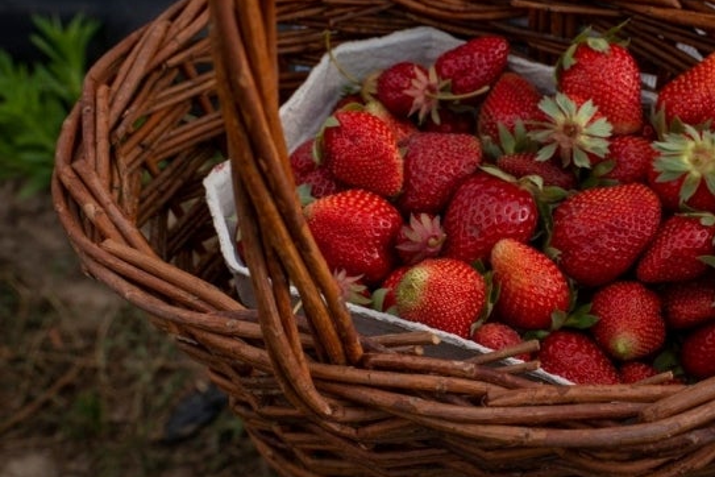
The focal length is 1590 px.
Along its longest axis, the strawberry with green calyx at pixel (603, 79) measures 41 mm.
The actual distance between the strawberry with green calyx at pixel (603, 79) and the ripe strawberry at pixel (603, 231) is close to 63 mm.
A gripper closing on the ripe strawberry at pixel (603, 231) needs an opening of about 32 mm.
